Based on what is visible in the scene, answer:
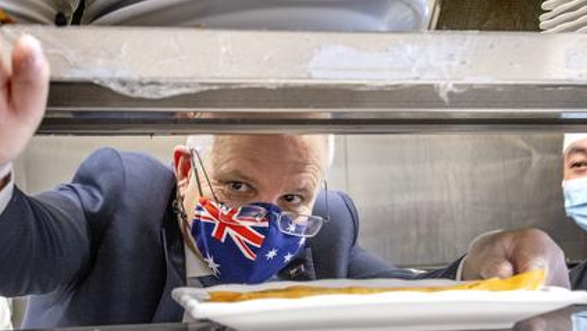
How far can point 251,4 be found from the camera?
724 millimetres

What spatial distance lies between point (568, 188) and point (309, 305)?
96.0 inches

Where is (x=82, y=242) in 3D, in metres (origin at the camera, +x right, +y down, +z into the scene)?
(-0.41, 0.15, 1.59)

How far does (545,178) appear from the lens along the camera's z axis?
3710mm

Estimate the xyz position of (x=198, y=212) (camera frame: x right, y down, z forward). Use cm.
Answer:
(-18, 9, 160)

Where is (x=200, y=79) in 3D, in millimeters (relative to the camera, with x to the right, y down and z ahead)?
(-78, -72, 692)

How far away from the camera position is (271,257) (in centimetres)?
150

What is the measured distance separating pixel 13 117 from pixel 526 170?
130 inches

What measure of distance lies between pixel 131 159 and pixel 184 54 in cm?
129

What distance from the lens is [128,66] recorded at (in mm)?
671

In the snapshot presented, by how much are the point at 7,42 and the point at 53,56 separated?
39mm

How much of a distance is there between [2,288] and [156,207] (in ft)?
2.16

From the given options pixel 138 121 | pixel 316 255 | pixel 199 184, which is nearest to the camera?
pixel 138 121

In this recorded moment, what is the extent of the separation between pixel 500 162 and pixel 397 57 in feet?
9.92

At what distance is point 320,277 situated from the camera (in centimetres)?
202

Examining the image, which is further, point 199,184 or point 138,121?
point 199,184

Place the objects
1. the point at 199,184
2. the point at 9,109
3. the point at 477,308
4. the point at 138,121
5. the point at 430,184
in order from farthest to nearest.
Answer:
the point at 430,184, the point at 199,184, the point at 138,121, the point at 477,308, the point at 9,109

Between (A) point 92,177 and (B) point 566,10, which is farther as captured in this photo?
(A) point 92,177

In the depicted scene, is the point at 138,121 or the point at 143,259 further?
the point at 143,259

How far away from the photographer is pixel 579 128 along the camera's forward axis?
122 cm

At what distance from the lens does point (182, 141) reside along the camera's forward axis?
309 cm

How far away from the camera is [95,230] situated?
5.70ft

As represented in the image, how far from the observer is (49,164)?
3.22m
